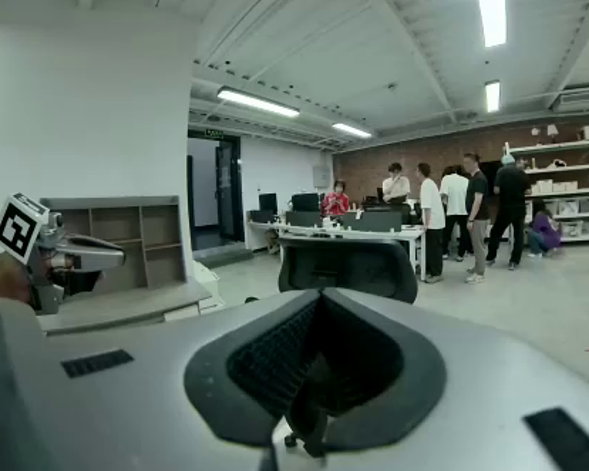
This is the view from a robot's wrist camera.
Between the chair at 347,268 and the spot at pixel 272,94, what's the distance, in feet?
10.9 feet
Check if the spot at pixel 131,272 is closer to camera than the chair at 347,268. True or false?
false
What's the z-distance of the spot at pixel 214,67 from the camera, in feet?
7.1 feet
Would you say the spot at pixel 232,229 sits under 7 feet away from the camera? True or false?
false
